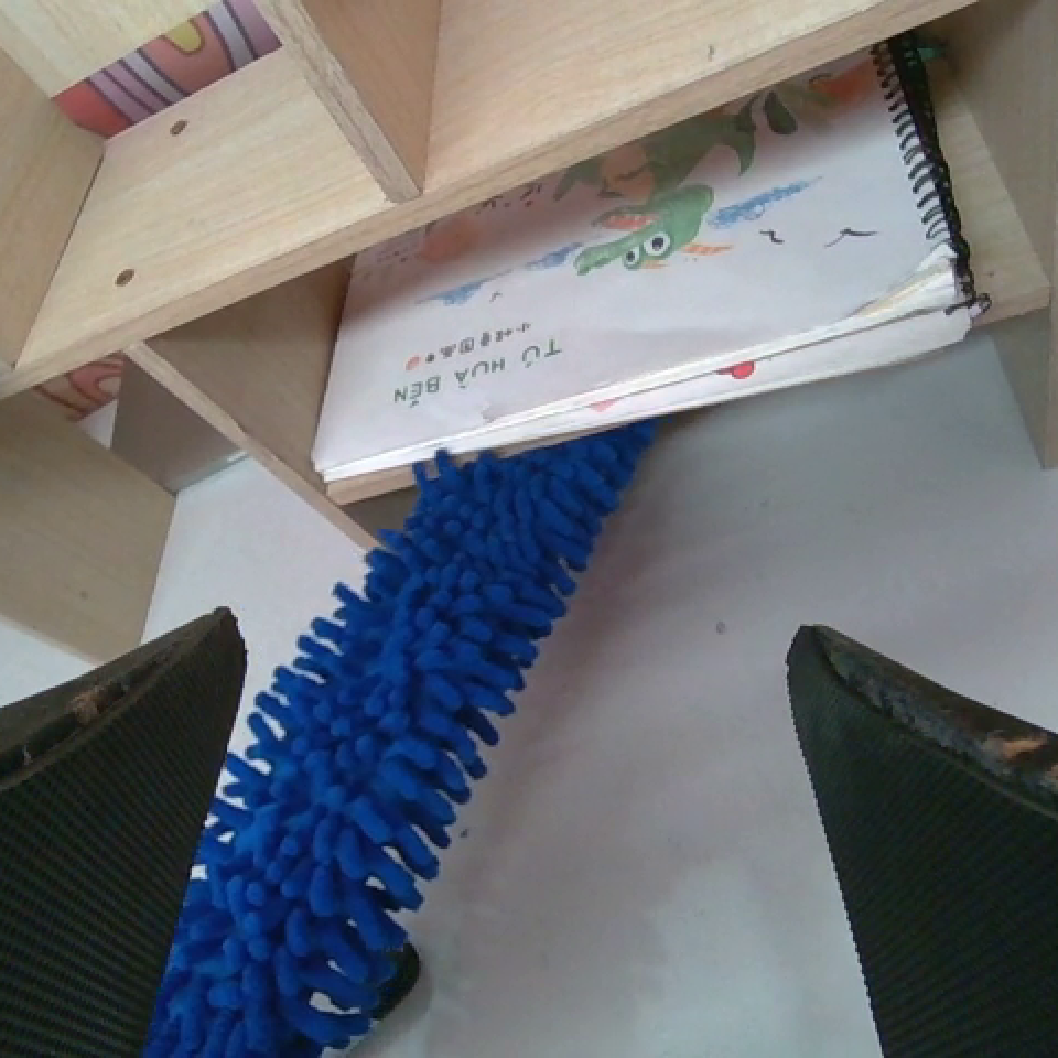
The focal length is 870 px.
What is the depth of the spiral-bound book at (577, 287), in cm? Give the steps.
Actual size ~ 28.5 cm
Edges: (332, 354), (949, 186)
Size in pixels = sqrt((949 - 332)**2 + (354 - 186)**2) = 639 px
Distance = focal length * actual size / size in pixels = 870 * 28.5 / 639 = 38.8 cm
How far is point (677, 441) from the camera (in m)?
0.496
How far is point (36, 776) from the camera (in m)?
0.087
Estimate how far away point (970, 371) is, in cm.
43.9
